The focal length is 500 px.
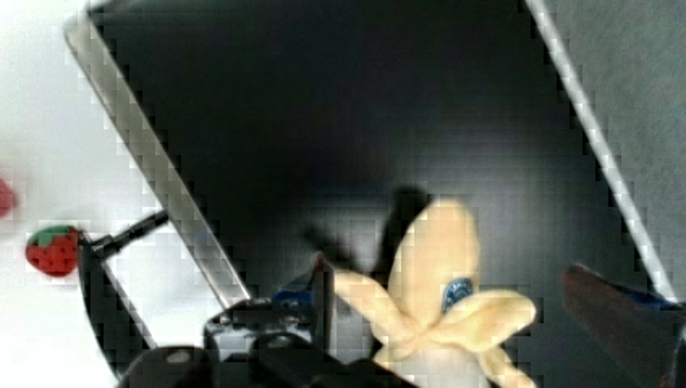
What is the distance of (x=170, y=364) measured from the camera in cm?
9.1

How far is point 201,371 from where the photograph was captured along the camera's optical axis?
93mm

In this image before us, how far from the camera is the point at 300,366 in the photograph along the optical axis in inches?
3.63

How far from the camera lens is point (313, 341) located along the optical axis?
0.372 feet

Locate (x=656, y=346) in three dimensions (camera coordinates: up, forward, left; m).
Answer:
(-0.040, 0.127, -0.077)

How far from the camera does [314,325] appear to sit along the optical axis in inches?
4.55

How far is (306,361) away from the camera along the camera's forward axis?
94 mm

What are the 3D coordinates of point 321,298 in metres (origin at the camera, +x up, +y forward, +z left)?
(-0.030, 0.134, 0.008)

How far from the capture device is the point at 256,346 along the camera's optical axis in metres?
0.100

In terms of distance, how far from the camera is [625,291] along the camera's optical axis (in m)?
0.144

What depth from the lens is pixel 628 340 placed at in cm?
14.0

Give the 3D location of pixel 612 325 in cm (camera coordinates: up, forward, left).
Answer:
(-4.1, 14.9, -7.8)
